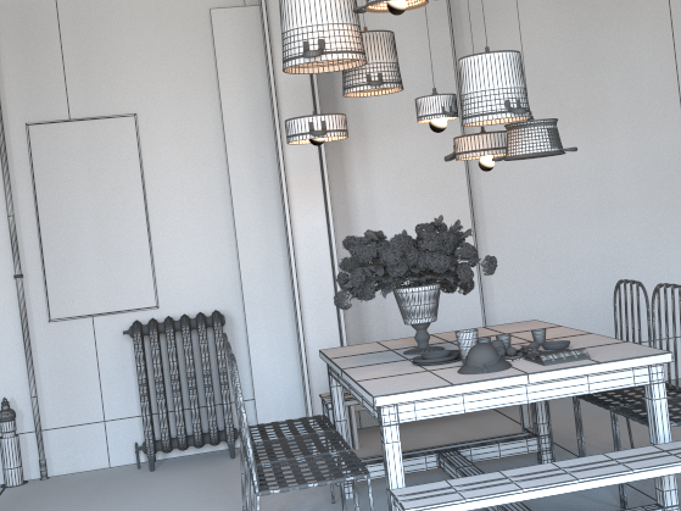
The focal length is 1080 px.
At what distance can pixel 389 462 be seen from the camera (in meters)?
4.19

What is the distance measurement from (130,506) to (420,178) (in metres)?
2.92

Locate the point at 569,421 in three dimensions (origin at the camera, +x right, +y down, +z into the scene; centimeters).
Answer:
(150, 109, 703)

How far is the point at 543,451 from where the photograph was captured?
596 centimetres

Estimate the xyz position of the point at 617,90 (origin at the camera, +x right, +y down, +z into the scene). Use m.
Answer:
(2.07, -1.23, 7.94)

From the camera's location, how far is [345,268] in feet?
17.4

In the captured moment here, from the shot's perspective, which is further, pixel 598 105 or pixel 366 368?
pixel 598 105

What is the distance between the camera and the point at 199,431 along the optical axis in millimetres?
7223

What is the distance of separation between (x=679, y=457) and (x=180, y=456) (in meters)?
4.38

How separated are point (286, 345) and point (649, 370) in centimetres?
353

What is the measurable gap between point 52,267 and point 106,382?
849 millimetres

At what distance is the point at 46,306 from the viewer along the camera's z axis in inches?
291

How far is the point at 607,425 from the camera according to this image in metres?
6.77

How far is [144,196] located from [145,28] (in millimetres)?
1152

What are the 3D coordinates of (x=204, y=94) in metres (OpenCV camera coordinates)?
(-0.94, -1.11, 7.53)

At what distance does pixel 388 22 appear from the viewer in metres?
7.52

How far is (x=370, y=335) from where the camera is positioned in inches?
297

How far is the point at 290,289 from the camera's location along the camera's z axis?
746 centimetres

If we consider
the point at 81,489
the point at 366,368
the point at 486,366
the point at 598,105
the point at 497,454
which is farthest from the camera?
the point at 598,105

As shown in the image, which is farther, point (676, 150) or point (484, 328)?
point (676, 150)

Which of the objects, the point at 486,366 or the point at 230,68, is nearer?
the point at 486,366

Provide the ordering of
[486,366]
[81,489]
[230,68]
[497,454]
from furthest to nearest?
[230,68]
[81,489]
[497,454]
[486,366]

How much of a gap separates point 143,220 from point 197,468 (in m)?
1.71
